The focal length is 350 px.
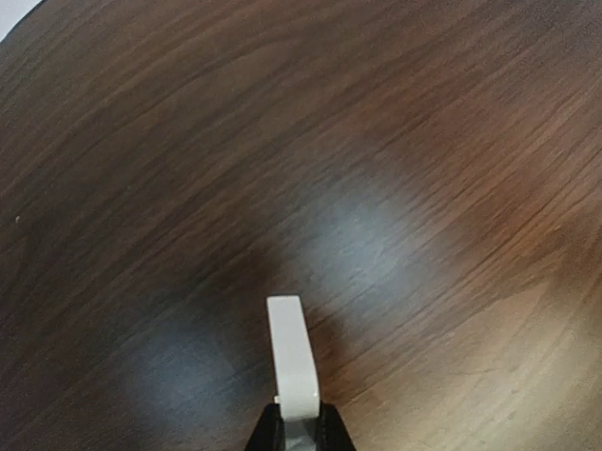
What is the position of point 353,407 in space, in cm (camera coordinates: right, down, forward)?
(2.4, 8.0, 14.2)

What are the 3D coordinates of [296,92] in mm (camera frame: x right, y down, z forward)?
(-2, -70, 178)

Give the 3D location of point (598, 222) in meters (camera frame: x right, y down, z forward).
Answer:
(0.163, -0.003, 0.148)

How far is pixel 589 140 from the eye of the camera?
0.158m

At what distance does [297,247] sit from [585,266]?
152 mm

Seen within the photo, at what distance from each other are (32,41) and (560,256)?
0.414 meters

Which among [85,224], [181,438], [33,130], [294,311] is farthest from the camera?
[33,130]

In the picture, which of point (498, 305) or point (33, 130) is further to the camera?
point (33, 130)

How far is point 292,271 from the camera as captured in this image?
6.22 inches

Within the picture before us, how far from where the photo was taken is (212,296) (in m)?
0.159

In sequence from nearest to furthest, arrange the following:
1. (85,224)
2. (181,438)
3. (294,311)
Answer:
(294,311) → (181,438) → (85,224)

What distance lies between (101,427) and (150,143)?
0.158m

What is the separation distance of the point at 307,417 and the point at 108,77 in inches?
8.91

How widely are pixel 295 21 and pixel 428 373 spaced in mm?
203

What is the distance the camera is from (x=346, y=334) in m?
0.150

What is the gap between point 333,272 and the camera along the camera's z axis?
15.6 centimetres

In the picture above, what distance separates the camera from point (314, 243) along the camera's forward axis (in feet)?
0.525

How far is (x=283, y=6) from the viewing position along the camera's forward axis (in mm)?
194

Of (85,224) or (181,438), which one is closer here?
(181,438)

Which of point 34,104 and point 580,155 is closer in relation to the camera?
point 580,155

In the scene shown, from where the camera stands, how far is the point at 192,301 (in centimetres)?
15.9

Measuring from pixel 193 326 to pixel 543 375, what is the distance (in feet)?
0.566

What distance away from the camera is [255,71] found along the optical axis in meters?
0.184
